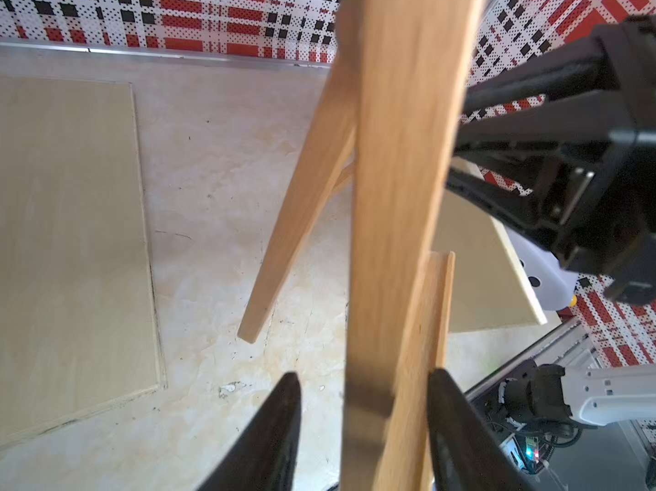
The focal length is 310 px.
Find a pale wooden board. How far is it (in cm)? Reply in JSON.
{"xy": [39, 343], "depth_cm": 34.6}
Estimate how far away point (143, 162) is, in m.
0.482
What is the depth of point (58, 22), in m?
0.518
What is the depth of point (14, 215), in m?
0.388
